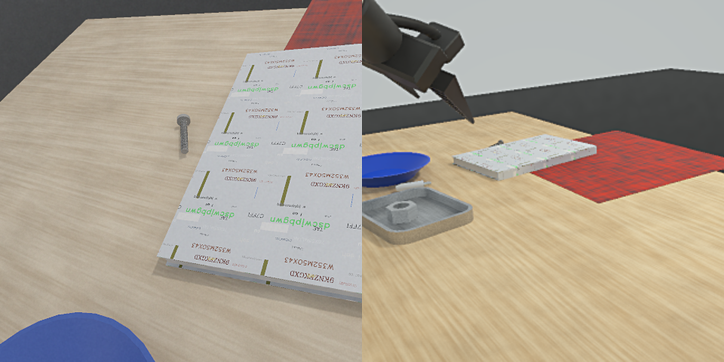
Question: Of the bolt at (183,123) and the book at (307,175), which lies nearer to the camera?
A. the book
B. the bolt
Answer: A.

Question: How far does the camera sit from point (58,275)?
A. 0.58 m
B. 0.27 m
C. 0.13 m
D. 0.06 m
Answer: B.

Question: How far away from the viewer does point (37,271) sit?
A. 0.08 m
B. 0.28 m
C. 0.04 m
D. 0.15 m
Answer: B.

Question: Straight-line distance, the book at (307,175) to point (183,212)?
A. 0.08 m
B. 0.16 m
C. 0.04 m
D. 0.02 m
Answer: A.

